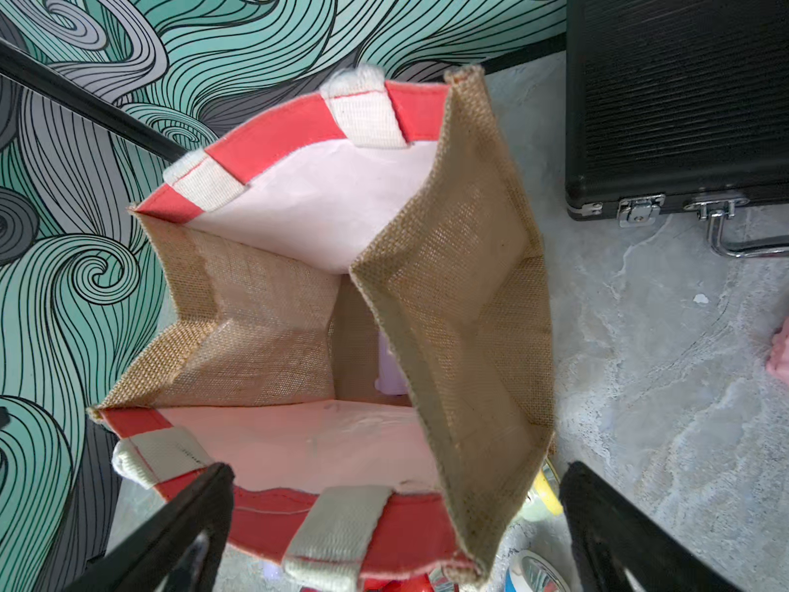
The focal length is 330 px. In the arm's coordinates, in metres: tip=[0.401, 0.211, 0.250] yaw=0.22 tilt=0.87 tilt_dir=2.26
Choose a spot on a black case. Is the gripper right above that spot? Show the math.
Black case: pixel (711, 89)
Where the gripper would land: (519, 425)
Error right in the image: about 0.160 m
Error up in the image: about 0.218 m
Image right, in the arm's axes = (cos(yaw), sin(yaw)) = (cos(0.22), sin(0.22)) = (0.976, 0.218)
Image up, in the arm's axes = (-sin(yaw), cos(yaw)) = (-0.218, 0.976)
Move = error right * image right + error up * image up = 0.160 * (0.976, 0.218) + 0.218 * (-0.218, 0.976) = (0.109, 0.248) m
Goal = tip + move = (0.401, 0.211) + (0.109, 0.248) = (0.510, 0.459) m
Distance to move = sqrt(0.109^2 + 0.248^2) = 0.271 m
Lined up (within 0.02 m)? 0.271 >= 0.02, so no
